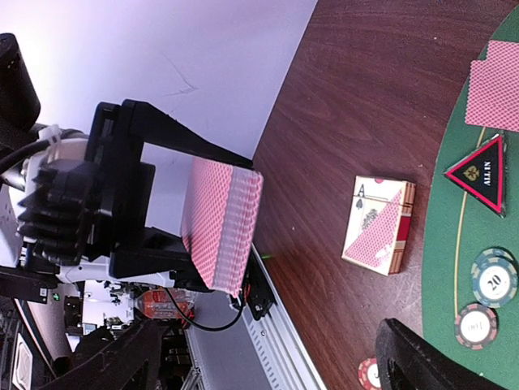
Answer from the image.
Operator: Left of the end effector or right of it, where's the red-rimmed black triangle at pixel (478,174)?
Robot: Going by the photo, right.
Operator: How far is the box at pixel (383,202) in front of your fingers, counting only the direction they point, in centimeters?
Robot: That'd be 16 cm.
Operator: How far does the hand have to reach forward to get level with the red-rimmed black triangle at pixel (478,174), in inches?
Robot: Around 4 in forward.
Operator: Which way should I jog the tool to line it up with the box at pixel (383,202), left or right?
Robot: Right.
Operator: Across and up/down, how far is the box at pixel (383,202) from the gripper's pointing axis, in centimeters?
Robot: The sideways and vertical offset from the gripper's axis to the box at pixel (383,202) is 11 cm right and 2 cm down.
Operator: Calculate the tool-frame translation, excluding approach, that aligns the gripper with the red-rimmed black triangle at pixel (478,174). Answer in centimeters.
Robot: It's 17 cm right and 3 cm up in the gripper's frame.
